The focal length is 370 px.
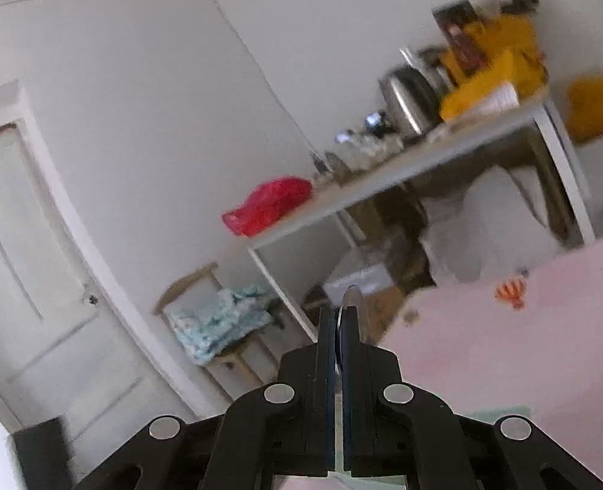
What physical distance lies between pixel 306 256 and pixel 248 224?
3.196 ft

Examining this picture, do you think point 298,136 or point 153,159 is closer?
point 153,159

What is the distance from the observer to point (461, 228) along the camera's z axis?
1.24 metres

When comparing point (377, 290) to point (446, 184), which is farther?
point (446, 184)

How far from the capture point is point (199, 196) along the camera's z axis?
1896mm

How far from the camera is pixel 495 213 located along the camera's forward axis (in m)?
1.21

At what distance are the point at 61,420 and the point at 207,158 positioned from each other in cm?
158.2

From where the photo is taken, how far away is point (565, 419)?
0.26m

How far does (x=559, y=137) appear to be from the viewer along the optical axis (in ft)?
1.94

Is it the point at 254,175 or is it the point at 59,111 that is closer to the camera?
the point at 59,111

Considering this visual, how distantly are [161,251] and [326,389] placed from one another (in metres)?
1.73

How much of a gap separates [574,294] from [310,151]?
2.24 metres

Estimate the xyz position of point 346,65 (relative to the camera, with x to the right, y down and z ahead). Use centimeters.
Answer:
(24.6, -106.2, 201.1)

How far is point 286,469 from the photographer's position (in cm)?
7.0

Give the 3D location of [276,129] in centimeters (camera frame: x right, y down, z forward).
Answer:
(-17.5, -76.2, 238.9)

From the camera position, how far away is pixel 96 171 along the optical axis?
1560 mm

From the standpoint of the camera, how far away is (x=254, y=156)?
2208 mm

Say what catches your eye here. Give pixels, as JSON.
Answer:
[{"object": "door", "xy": [13, 279]}]
